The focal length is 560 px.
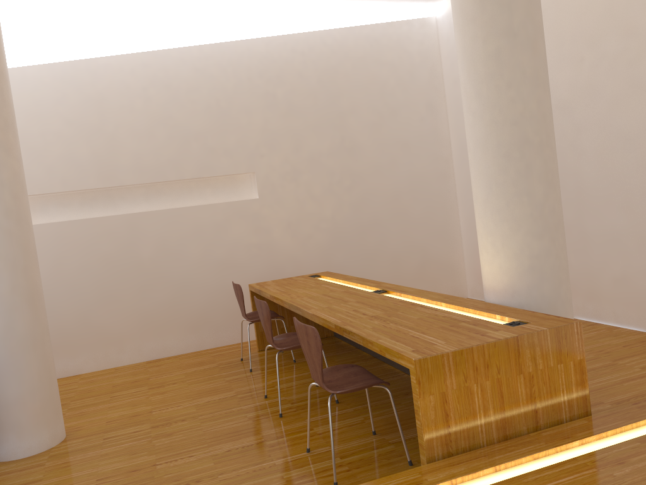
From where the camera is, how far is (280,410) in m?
3.32

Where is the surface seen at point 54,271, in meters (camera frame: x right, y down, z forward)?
(-2.38, 0.26, 4.96)

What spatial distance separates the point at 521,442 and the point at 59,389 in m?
3.86

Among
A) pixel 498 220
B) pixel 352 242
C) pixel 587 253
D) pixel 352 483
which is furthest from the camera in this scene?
pixel 352 242

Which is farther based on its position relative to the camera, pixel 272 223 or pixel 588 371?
pixel 272 223

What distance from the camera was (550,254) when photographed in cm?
271

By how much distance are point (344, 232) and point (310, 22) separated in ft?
7.24

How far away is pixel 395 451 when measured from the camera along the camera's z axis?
2664 mm

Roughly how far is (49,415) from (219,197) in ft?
9.21

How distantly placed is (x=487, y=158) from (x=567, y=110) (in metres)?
2.22

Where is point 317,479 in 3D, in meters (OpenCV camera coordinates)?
(-0.02, 1.05, 2.49)

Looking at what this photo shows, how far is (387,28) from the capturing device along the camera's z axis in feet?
19.5

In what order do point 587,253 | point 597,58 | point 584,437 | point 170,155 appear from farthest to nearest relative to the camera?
point 170,155 > point 587,253 > point 597,58 > point 584,437

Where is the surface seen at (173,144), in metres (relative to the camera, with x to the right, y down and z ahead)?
(-1.41, -0.92, 5.27)

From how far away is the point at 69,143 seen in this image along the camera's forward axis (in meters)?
4.99

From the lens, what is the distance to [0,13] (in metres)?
4.87

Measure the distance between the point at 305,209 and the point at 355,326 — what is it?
3107 mm

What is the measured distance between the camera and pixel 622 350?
147 inches

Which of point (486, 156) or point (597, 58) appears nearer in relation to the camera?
point (486, 156)

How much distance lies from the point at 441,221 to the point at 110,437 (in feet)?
13.4

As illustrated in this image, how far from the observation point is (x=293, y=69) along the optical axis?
5.62 m

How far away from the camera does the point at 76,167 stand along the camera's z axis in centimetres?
501
